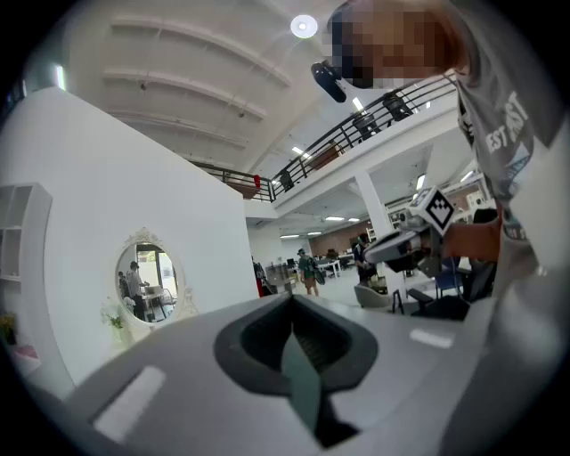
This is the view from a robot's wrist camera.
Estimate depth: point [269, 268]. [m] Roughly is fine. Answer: 4.5
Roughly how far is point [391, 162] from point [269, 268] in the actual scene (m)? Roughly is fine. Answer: 4.4
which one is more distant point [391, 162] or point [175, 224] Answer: point [391, 162]
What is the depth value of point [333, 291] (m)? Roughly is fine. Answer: 4.2
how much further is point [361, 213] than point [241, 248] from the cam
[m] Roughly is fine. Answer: 4.4
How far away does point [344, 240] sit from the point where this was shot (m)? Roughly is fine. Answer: 6.0
